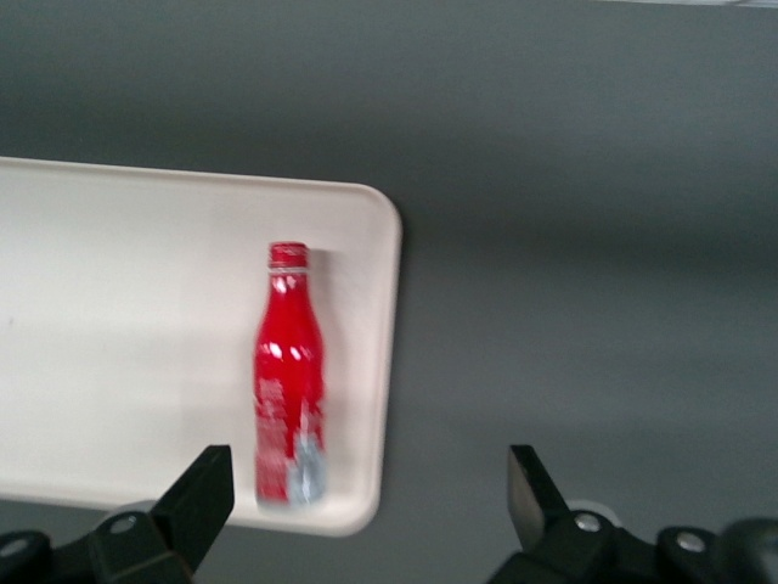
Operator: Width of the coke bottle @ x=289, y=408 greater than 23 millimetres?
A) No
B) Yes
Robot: B) Yes
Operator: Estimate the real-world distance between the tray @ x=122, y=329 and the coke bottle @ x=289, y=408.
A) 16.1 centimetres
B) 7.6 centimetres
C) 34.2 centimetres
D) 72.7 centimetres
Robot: A) 16.1 centimetres
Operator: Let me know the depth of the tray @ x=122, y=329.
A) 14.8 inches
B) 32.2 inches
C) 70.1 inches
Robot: A) 14.8 inches
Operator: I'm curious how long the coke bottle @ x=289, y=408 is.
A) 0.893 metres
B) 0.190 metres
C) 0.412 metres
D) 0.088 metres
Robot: B) 0.190 metres
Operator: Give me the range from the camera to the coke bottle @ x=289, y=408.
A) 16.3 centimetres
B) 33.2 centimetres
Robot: B) 33.2 centimetres
